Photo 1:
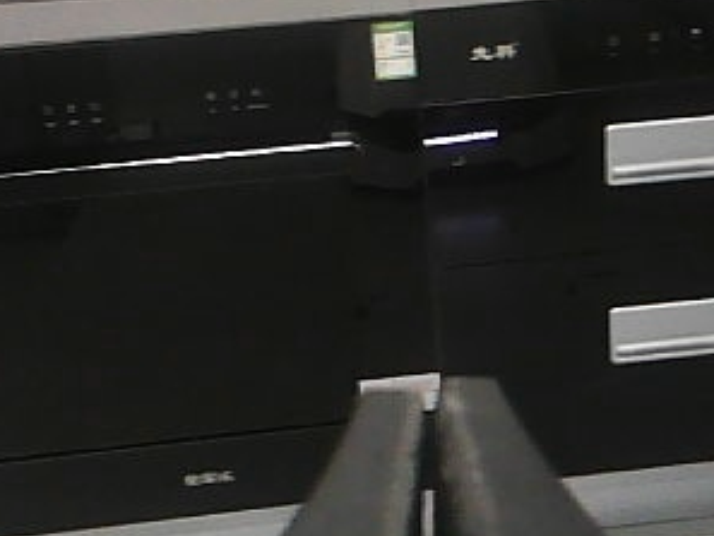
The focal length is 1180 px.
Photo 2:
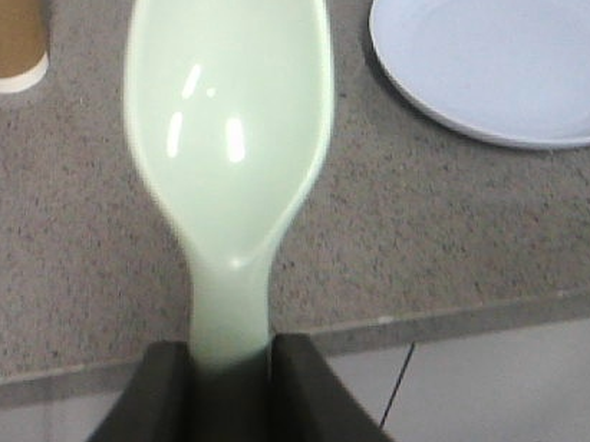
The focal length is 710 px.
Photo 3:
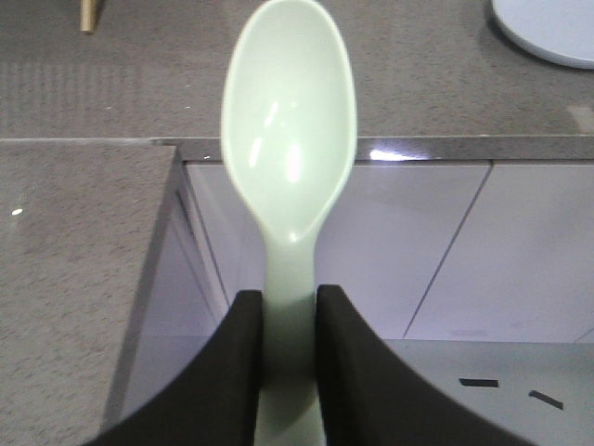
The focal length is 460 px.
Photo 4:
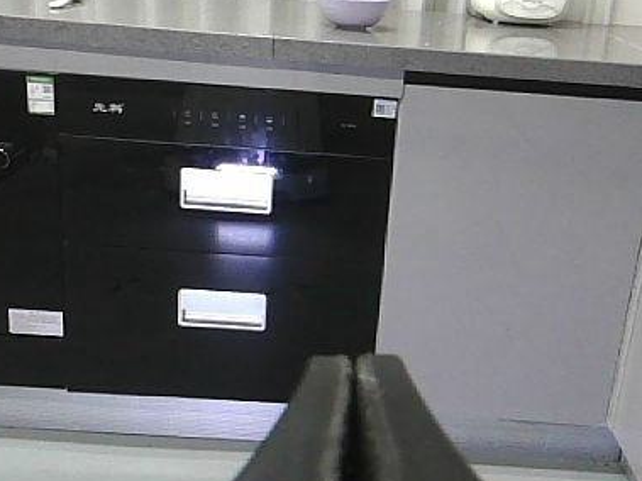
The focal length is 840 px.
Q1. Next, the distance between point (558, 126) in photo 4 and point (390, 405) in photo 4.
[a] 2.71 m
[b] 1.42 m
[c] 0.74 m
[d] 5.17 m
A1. [b]

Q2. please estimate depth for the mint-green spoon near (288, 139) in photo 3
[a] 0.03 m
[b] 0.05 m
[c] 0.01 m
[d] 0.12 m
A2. [d]

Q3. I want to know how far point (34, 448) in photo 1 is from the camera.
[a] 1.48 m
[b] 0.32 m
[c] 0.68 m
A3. [a]

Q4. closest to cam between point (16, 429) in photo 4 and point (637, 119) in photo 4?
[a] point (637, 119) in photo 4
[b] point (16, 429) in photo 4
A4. [a]

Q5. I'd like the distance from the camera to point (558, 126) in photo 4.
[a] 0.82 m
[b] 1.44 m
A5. [b]

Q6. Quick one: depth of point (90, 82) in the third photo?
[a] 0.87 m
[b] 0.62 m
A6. [b]

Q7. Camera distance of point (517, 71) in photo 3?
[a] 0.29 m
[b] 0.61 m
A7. [b]

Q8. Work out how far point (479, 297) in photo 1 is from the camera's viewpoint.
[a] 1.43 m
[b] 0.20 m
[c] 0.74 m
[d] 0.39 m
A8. [a]

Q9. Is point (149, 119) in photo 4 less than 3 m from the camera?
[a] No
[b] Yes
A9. [b]

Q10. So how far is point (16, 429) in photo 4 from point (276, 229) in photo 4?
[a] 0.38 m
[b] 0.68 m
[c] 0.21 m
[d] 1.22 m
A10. [b]

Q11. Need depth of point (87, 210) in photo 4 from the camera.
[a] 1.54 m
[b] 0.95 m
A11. [a]

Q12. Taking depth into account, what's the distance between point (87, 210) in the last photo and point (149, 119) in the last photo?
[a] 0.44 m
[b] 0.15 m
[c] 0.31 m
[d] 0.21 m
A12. [d]

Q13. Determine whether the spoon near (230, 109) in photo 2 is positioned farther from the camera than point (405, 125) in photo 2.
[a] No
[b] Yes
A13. [a]

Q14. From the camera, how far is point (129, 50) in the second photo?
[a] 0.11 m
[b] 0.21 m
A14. [a]

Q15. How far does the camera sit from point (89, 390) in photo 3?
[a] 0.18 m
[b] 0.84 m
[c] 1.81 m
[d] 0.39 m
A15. [d]

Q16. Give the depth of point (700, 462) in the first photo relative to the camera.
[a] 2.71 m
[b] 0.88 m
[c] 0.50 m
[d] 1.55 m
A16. [d]

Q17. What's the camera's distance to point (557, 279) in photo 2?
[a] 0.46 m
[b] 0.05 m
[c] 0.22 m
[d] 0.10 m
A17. [a]

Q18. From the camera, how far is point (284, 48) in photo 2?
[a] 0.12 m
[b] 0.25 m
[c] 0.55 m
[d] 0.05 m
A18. [a]

